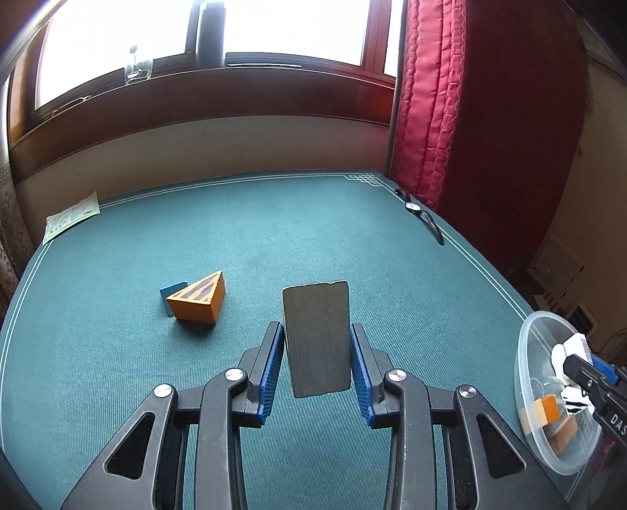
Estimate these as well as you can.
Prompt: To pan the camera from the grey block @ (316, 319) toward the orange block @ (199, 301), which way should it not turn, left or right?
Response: right

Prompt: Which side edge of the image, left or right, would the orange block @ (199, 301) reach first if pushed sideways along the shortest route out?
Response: left

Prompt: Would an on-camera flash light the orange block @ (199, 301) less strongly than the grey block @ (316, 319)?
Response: yes

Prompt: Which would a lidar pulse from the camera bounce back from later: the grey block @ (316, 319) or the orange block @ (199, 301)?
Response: the orange block

